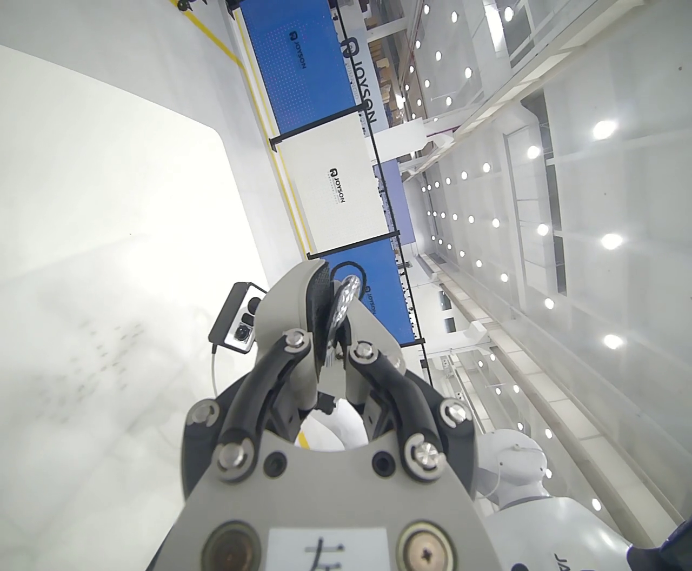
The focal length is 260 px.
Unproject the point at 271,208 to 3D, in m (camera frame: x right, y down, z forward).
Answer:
(-0.646, -0.752, 2.534)

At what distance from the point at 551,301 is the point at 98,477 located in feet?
26.197

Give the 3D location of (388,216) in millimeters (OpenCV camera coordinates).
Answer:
(695, -921, 3430)

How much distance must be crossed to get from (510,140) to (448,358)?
5.909m

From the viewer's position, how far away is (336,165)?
9.485 ft

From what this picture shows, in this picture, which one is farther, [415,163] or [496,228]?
[415,163]

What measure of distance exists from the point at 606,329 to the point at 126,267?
23.823 feet

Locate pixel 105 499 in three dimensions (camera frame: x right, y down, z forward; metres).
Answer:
(-0.249, 0.231, 0.250)

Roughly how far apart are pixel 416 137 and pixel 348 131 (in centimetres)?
487.0

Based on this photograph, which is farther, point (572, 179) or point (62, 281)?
point (572, 179)

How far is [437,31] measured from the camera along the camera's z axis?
6.587m

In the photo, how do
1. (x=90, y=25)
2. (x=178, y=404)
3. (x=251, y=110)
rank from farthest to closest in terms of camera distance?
(x=251, y=110), (x=90, y=25), (x=178, y=404)

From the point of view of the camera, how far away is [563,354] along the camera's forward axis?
5.856m

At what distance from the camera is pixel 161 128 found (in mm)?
434

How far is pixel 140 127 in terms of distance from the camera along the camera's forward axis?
1.279ft

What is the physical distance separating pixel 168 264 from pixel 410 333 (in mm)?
3324

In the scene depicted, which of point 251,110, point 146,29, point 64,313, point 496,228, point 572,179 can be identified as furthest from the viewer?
point 496,228

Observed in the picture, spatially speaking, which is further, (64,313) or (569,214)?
(569,214)

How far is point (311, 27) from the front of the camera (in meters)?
2.443

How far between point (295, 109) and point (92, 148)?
9.820 feet

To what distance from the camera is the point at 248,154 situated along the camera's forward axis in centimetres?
227.0

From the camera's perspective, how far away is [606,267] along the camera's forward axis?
4.562 metres

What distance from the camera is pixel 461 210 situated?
8152 mm
